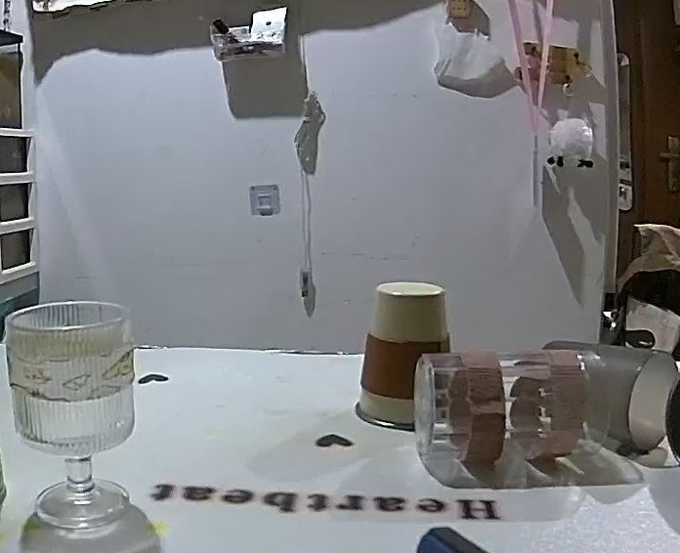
Question: Give the 3D distance separating the spot at (515, 170) and the spot at (571, 497). A rough figure will do.
Answer: 0.96 m.

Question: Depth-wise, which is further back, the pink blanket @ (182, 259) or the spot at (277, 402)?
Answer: Not in frame.

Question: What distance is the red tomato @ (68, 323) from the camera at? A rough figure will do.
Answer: Not in view.

Question: Estimate depth: the grey cup @ (626, 385). A rough figure will do.
Answer: 0.49 m.

